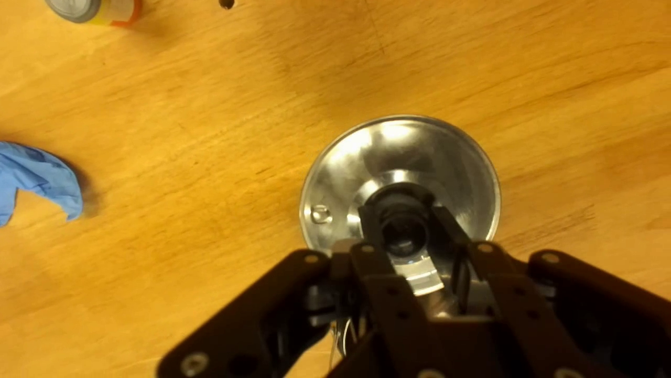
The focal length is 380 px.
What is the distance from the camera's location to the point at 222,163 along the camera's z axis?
27.5 centimetres

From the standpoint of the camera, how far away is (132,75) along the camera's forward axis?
0.255m

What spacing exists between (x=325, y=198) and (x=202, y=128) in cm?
13.0

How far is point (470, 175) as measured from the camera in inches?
6.88

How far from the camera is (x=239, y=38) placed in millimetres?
246

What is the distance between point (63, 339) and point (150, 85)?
239 millimetres

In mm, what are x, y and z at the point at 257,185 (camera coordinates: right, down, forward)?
(-58, -4, 281)

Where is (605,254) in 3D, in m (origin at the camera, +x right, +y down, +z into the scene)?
(0.207, 0.049, 0.297)

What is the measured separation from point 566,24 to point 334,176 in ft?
0.606

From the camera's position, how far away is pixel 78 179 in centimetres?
28.1

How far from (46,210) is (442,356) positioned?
32.3cm

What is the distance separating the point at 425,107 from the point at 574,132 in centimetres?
10.4

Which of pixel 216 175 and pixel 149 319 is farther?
pixel 149 319

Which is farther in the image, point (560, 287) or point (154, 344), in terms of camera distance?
point (154, 344)

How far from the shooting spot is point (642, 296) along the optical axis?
0.337 ft

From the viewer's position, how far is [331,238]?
0.620 ft

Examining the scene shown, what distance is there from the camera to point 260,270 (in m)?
0.305

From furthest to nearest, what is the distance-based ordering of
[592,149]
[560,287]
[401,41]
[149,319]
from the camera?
[149,319], [592,149], [401,41], [560,287]

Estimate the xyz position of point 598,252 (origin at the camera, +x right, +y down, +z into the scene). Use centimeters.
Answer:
(20.1, 4.8, 29.6)

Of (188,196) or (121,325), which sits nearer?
(188,196)

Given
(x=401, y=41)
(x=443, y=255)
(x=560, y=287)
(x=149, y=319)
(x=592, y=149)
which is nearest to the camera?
(x=560, y=287)

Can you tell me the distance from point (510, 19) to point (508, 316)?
21.5cm

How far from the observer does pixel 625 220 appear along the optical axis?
0.941 ft
